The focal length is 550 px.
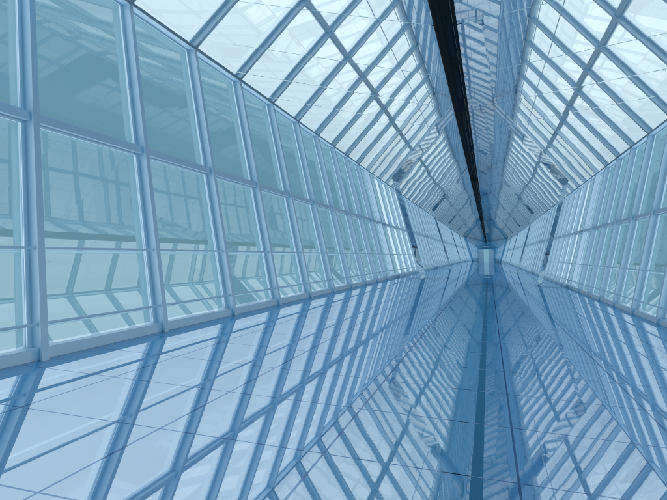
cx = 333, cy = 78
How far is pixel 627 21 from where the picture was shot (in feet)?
22.6

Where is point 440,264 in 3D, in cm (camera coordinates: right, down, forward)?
(802, 1395, 4125)

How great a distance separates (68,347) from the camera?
17.1 feet

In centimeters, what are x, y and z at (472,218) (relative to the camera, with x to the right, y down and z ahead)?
(1030, 1039, 4086)

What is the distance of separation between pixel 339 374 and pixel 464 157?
1058cm

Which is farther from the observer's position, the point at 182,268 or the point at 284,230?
the point at 182,268

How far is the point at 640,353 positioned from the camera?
6861 millimetres

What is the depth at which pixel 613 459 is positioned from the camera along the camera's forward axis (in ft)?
10.3

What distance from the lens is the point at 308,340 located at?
6564 millimetres

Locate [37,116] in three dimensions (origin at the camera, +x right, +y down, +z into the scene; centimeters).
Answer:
(-305, 40, 569)

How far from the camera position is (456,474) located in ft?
9.20

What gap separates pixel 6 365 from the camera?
4.54m

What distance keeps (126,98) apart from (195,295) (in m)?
18.6

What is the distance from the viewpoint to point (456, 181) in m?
20.6

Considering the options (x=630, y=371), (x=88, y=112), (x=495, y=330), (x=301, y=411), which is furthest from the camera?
(x=88, y=112)

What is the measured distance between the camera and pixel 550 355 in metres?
6.39

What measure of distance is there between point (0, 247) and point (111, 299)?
3881 centimetres

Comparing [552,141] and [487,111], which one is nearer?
[487,111]

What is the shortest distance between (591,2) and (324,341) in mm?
5014

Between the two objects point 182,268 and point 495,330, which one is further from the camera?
point 182,268

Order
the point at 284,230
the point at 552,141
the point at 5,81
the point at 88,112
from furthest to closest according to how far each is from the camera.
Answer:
the point at 5,81 → the point at 88,112 → the point at 284,230 → the point at 552,141

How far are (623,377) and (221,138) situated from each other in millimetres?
33639

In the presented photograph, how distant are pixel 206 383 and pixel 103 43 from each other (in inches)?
1918
